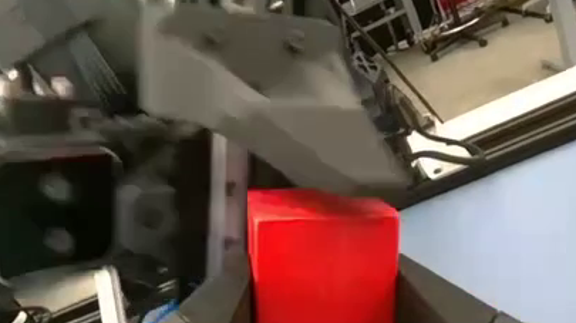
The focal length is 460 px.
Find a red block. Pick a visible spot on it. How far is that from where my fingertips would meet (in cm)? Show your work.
Where the fingertips would meet: pixel (316, 271), depth ≈ 10.9 cm
Red block: pixel (322, 235), depth ≈ 8.8 cm
Forward = object depth − fingertip depth = 8.8 − 10.9 = -2.1 cm
Right of the fingertips ≈ -0.1 cm
Down from the fingertips ≈ -1.0 cm
Distance = √(forward² + right² + down²) = √((-2.1)² + (-0.1)² + (-1.0)²) = 2.3 cm
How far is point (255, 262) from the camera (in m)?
0.089
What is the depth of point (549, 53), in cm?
268.0
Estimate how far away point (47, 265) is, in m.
0.150
